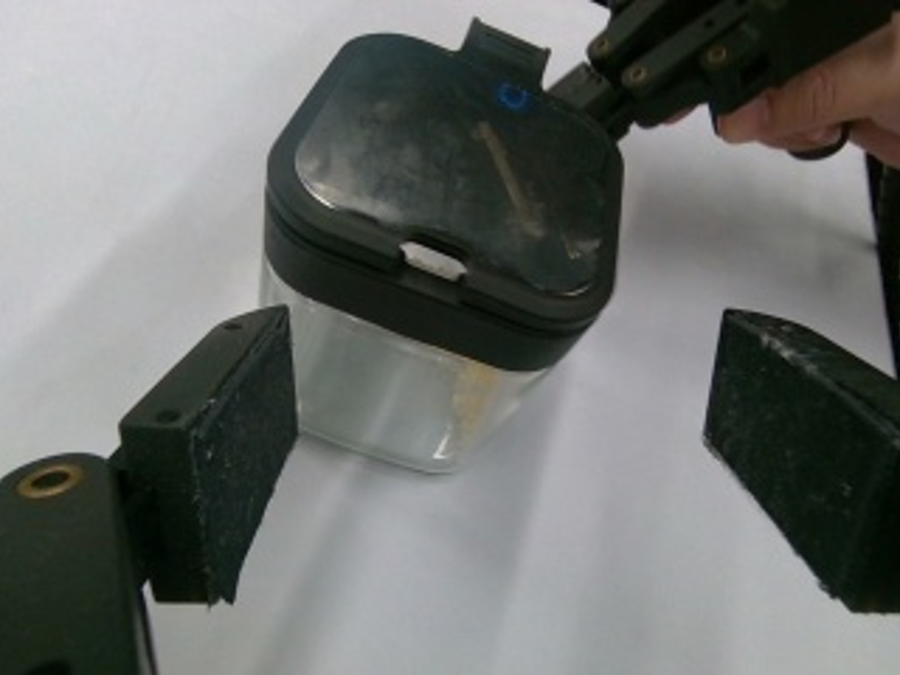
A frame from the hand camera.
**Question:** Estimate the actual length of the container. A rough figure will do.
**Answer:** About 11 cm

